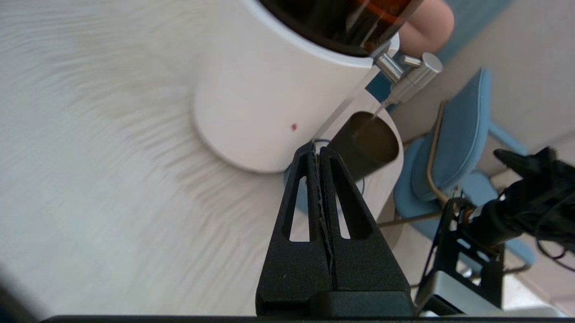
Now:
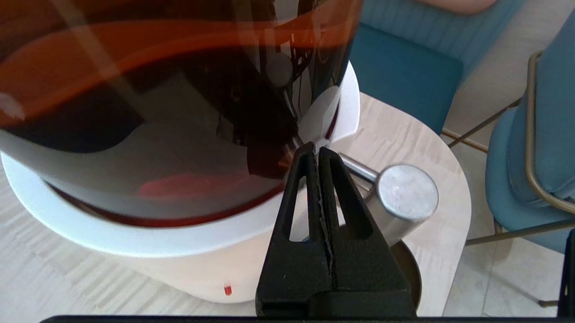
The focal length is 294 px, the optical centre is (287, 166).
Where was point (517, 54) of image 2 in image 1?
[433, 98]
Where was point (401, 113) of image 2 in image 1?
[368, 96]
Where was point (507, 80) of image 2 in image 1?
[423, 116]
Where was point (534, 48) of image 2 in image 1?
[444, 98]
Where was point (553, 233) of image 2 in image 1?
[430, 222]
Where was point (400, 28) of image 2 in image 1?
hidden
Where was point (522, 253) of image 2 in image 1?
[402, 249]
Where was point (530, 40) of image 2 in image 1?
[443, 91]
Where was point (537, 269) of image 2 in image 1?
[410, 263]
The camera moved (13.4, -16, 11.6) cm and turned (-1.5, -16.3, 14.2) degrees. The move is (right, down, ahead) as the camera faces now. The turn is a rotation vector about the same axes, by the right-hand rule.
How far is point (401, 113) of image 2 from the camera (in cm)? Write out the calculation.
Same point in image 1: (368, 96)
Lens distortion: small
Corrected for the turn = (368, 96) rotated by (1.5, 16.3, -14.2) degrees = (444, 47)
Shift in y = 47 - 113 = -66 px
Pixels from centre = 47 - 166 = -119 px
Depth = (focal length * move down - pixels from centre * move ahead) / shift = (294 * (-16) - (-119) * 11.6) / (-66) = (-4704 - (-1380.4)) / (-66) = -3323.6 / (-66) = 50.4 cm
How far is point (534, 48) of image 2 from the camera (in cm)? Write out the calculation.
Same point in image 1: (444, 98)
Lens distortion: small
Corrected for the turn = (444, 98) rotated by (1.5, 16.3, -14.2) degrees = (546, 17)
Shift in y = 17 - 48 = -31 px
Pixels from centre = 17 - 166 = -149 px
Depth = (focal length * move down - pixels from centre * move ahead) / shift = (294 * (-16) - (-149) * 11.6) / (-31) = (-4704 - (-1728.4)) / (-31) = -2975.6 / (-31) = 96.0 cm
